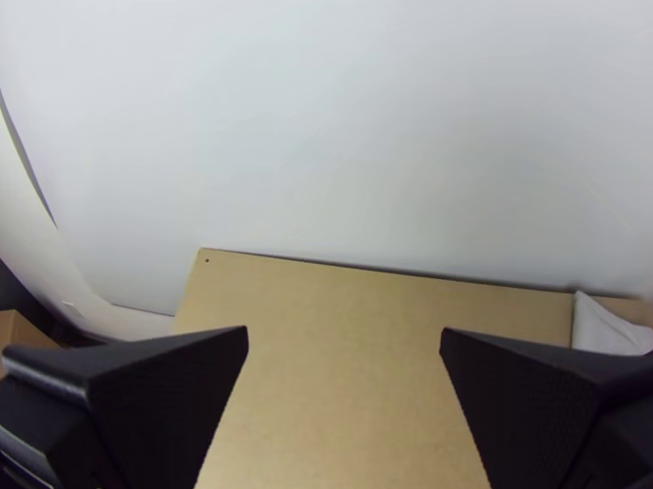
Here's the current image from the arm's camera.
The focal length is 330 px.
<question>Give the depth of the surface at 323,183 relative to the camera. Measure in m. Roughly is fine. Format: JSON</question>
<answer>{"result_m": 0.47}</answer>
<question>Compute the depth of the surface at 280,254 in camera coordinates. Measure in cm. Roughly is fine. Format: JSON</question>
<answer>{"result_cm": 60}</answer>
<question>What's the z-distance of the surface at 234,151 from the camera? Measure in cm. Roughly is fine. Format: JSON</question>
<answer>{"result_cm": 43}</answer>
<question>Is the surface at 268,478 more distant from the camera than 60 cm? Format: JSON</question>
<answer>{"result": false}</answer>
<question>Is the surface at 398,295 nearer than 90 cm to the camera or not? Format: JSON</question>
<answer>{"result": true}</answer>
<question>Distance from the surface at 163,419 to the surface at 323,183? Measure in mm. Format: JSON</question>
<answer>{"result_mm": 433}</answer>
